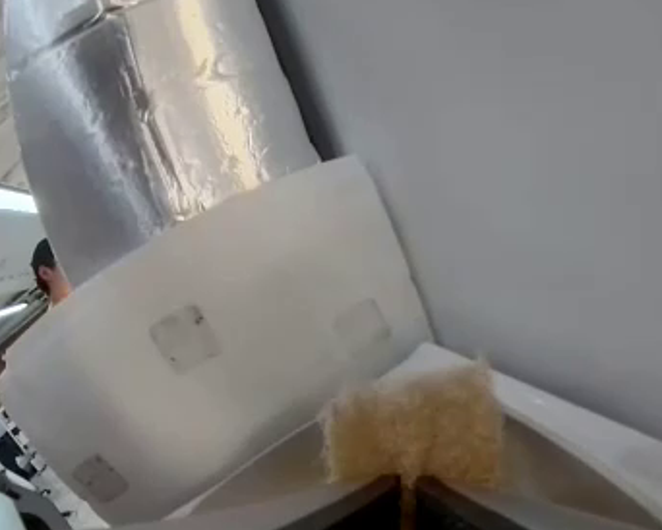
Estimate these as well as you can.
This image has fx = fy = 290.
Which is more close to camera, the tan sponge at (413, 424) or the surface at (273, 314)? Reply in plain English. The tan sponge at (413, 424) sits closer.
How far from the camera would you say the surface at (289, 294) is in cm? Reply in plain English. It's 31.9 centimeters away.
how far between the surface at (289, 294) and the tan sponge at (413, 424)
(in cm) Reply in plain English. My estimate is 23.6 centimeters.
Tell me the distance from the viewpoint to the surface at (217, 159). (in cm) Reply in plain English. About 37.5 centimeters from the camera.
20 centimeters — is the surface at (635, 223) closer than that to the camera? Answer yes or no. yes
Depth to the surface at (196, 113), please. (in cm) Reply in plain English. It's roughly 36.6 centimeters from the lens.
